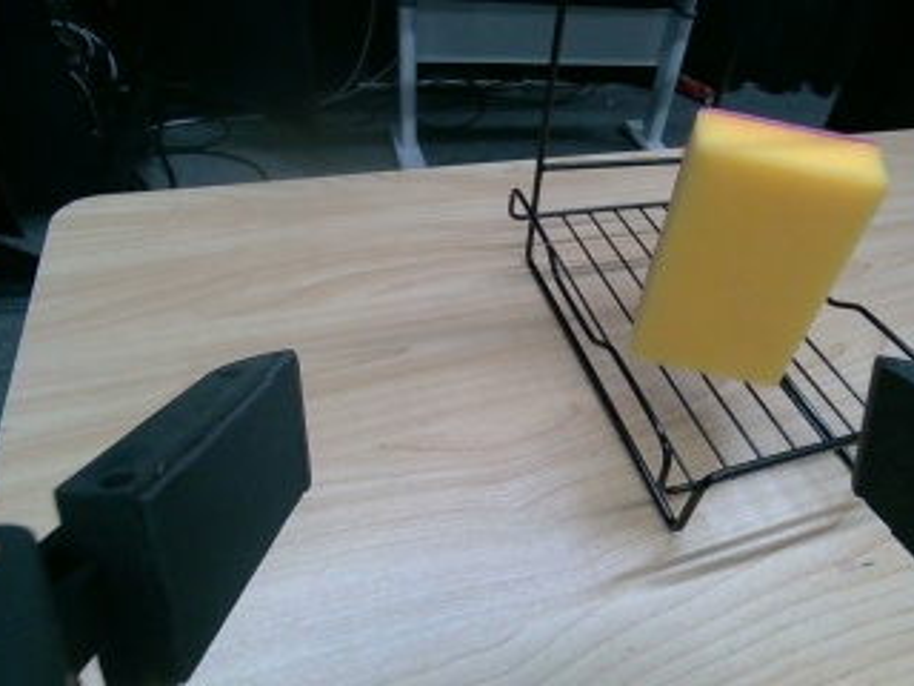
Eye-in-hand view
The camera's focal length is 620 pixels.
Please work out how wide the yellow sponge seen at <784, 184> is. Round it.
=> Something like 0.07 m.
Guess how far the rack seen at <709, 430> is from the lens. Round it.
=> Around 0.31 m.
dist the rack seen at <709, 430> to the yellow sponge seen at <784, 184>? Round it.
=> Somewhere around 0.14 m.
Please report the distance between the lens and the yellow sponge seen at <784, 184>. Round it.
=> The yellow sponge seen at <784, 184> sits about 0.22 m away.
